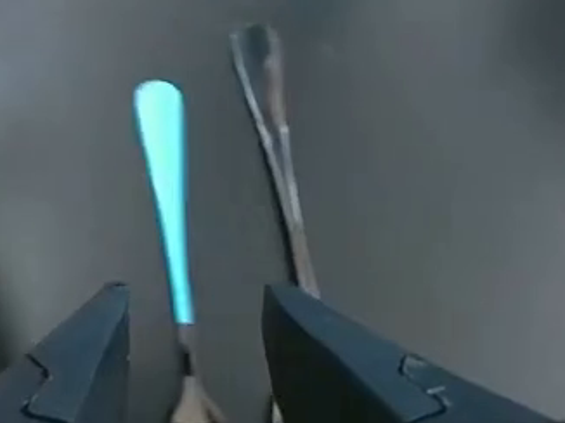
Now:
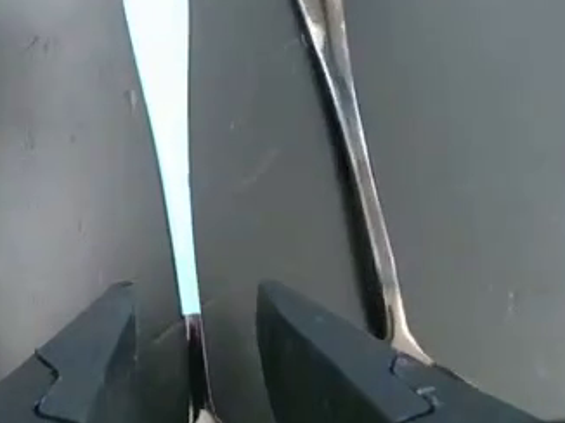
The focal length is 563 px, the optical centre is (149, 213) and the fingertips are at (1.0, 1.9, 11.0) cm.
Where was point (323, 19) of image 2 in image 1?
[271, 125]
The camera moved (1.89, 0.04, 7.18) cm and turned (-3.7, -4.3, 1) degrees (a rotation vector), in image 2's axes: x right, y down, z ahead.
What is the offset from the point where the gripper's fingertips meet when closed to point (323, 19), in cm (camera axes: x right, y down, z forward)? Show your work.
Same point in image 1: (271, 125)
Lens distortion: small
Corrected for the turn = (271, 125) rotated by (3.7, 4.3, -1) degrees = (316, 83)
Shift in y = 83 - 19 = 64 px
Pixels from centre = 83 - 213 = -130 px
Depth = (focal length * move down - pixels from centre * move ahead) / shift = (563 * 0.04 - (-130) * 7.18) / 64 = (22.52 - (-933.4)) / 64 = 955.92 / 64 = 14.9 cm
Right of the camera = (x - centre x) * depth / focal length = (323 - 149) * 14.9 / 563 = 4.6 cm
Down from the camera = (y - centre y) * depth / focal length = (19 - 213) * 14.9 / 563 = -5.1 cm
From the fingertips = (right, down, depth) - fingertips = (4.6, -5.1, 14.9) - (1.0, 1.9, 11.0) = (3.6, -7.0, 3.9) cm
Would closing now pinch that exact spot? no
